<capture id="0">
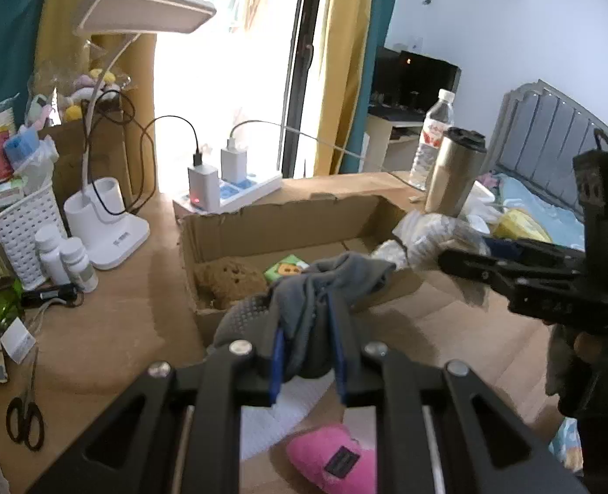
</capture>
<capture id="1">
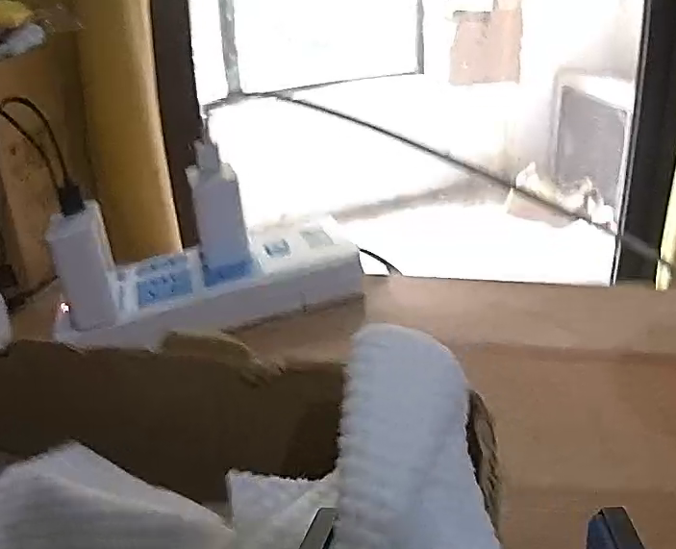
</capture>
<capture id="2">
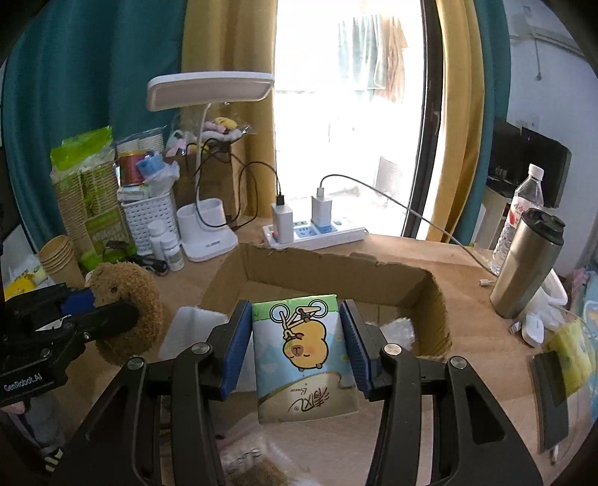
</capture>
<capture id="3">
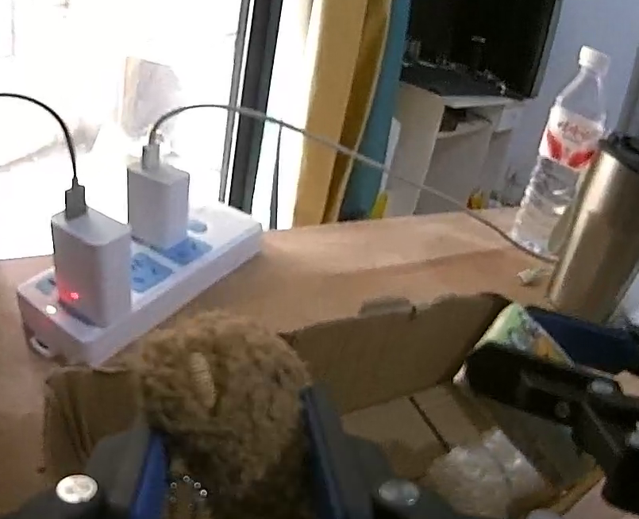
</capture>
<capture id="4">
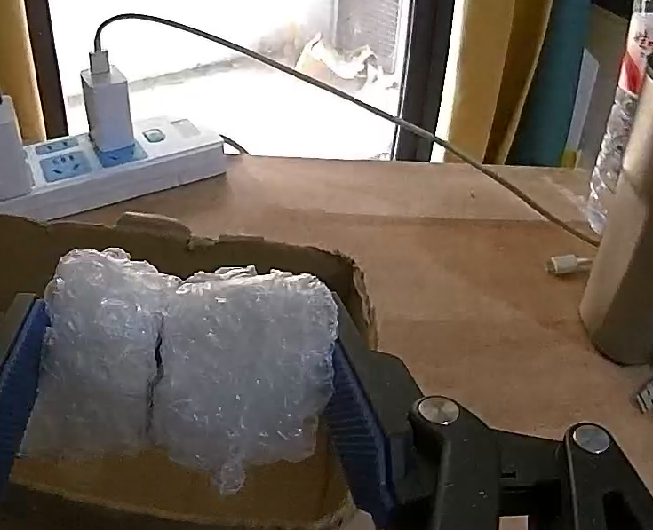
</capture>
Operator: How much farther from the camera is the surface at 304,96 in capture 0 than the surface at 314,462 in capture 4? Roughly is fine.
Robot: 904 millimeters
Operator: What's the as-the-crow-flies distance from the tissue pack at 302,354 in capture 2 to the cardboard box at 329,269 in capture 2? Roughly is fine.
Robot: About 201 millimeters
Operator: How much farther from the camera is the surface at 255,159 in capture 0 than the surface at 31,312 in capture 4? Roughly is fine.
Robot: 1733 millimeters
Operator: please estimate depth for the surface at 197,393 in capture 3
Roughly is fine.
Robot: About 96 millimeters
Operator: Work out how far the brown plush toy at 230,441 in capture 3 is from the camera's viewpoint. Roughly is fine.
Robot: About 96 millimeters
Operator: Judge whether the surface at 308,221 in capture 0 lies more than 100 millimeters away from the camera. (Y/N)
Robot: Y
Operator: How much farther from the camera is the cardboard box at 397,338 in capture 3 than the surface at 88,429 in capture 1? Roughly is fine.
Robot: 36 millimeters
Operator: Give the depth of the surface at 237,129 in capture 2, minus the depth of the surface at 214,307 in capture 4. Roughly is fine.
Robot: 341 millimeters
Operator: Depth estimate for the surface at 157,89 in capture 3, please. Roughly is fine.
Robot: About 1667 millimeters
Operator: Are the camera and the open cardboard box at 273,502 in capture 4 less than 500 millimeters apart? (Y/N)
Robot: Y
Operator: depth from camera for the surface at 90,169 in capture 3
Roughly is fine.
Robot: About 1820 millimeters
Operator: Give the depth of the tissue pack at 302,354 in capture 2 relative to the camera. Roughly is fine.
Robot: About 96 millimeters
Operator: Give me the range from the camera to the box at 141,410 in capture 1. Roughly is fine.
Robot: About 207 millimeters
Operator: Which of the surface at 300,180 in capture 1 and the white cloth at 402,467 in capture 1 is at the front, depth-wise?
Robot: The white cloth at 402,467 in capture 1
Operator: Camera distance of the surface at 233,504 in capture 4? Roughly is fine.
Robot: About 217 millimeters
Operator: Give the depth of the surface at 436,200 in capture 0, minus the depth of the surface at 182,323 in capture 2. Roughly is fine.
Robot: 227 millimeters
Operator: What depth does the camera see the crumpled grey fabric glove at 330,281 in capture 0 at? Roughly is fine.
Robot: About 125 millimeters
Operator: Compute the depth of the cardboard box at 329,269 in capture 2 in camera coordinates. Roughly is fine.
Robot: About 292 millimeters
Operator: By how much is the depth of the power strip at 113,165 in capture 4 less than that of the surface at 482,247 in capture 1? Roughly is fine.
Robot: 1563 millimeters
